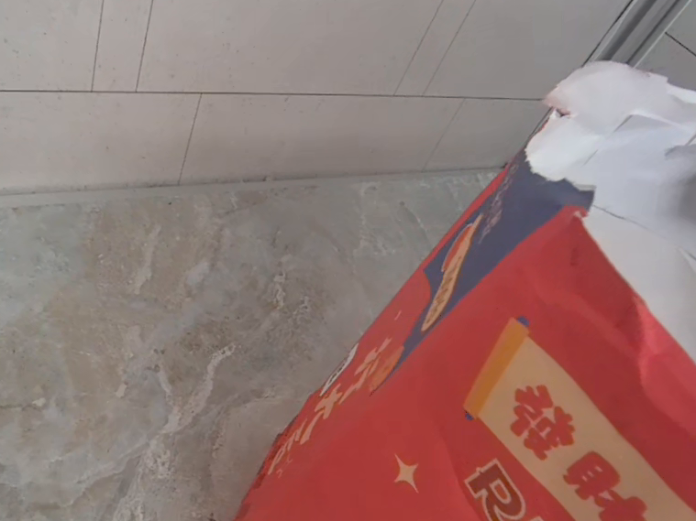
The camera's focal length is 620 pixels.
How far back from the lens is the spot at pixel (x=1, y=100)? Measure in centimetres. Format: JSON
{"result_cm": 42.8}
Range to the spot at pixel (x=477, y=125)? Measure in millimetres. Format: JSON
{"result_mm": 790}
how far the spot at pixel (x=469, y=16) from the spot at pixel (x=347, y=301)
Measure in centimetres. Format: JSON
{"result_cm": 29.4}
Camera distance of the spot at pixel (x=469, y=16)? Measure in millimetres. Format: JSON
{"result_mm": 656}
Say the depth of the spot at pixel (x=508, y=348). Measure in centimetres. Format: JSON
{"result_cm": 18.3}
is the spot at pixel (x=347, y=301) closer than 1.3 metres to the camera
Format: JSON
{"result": true}
